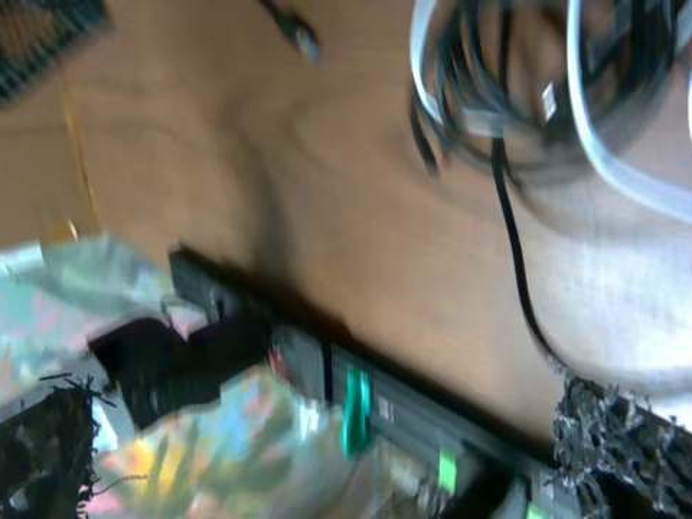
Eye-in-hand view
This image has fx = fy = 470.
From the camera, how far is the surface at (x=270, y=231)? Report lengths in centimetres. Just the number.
43.8
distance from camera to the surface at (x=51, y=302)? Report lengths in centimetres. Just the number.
84.5
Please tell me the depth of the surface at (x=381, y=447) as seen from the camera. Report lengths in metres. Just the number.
0.382
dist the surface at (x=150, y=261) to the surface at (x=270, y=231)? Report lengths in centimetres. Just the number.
34.8
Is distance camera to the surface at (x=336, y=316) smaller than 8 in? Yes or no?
no
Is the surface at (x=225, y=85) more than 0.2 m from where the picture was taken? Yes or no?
yes
